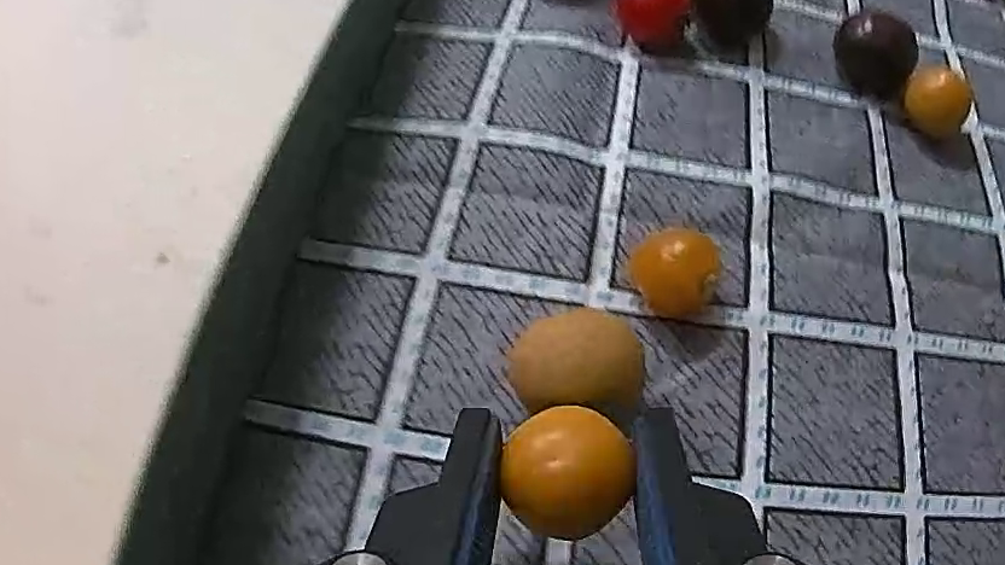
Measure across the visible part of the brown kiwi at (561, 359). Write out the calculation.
Real size ≈ 2.7 cm
Edges: (507, 360), (643, 358)
Apparent size = √((643 - 507)² + (360 - 358)²) = 136 px
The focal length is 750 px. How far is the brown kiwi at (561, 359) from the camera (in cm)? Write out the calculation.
Distance = focal length · real size / apparent size = 750 · 2.7 / 136 = 14.9 cm
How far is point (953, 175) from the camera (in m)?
0.21
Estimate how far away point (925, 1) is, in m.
0.26
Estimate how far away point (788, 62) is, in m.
0.23
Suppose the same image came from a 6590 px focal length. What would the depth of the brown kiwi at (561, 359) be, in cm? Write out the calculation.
Distance = focal length · real size / apparent size = 6590 · 2.7 / 136 = 130.8 cm
